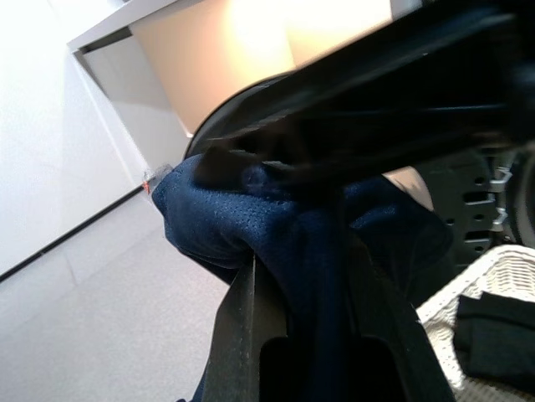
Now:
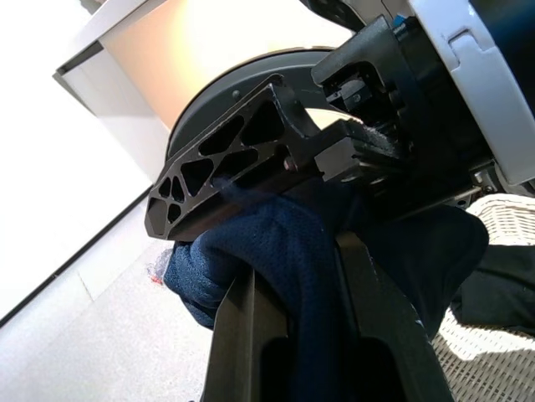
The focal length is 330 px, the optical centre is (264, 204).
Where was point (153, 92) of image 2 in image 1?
[175, 86]
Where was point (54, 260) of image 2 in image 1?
[43, 238]
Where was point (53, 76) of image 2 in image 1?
[74, 54]
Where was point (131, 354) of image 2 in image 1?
[108, 347]
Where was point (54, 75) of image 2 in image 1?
[75, 53]
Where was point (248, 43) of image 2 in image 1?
[285, 54]
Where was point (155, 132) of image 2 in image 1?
[170, 129]
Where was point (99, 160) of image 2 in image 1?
[106, 144]
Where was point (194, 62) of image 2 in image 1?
[224, 63]
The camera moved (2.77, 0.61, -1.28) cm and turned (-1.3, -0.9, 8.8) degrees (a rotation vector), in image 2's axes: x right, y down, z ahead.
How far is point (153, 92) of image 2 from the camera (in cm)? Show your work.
Match in image 1: (175, 86)
Lens distortion: small
Without the rotation = (175, 86) rotated by (1.3, 0.9, -8.8) degrees = (162, 93)
Shift in x = 162 - 153 = 9 px, too small to triangulate
Estimated depth ≈ 85.0 cm
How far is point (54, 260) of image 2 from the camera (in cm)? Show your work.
Match in image 1: (43, 238)
Lens distortion: small
Without the rotation = (43, 238) rotated by (1.3, 0.9, -8.8) degrees = (58, 263)
Shift in x = 58 - 54 = 4 px, too small to triangulate
Estimated depth ≈ 155.6 cm
